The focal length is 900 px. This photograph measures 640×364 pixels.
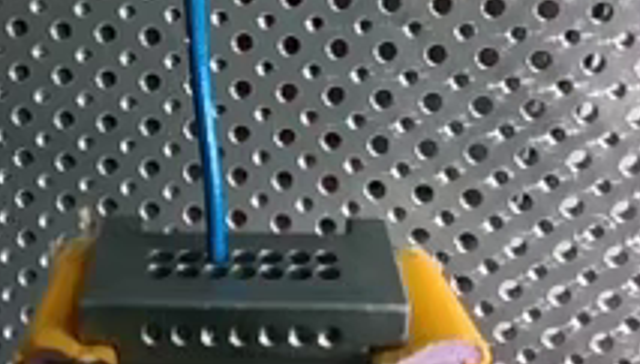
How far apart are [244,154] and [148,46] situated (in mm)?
63

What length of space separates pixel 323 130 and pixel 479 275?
9.2cm

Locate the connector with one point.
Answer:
(247, 290)

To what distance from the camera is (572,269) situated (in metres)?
0.397

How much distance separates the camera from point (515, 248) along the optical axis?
39.9 centimetres

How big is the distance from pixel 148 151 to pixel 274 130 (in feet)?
0.190

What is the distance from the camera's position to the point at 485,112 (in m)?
0.379

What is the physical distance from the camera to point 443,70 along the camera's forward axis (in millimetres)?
374

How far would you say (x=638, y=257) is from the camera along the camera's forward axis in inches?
15.47

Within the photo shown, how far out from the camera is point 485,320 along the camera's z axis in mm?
409

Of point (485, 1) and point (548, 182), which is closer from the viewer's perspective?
point (485, 1)

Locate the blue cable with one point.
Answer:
[196,28]

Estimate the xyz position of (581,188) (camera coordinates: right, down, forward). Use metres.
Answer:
(0.107, 0.002, 0.385)

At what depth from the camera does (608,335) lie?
0.408 m

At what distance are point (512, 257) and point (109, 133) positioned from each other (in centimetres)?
18.3

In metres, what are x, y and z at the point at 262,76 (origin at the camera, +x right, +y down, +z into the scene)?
(-0.024, -0.045, 0.381)

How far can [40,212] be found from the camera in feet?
1.348

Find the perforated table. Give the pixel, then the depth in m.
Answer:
[566, 58], 0.368 m
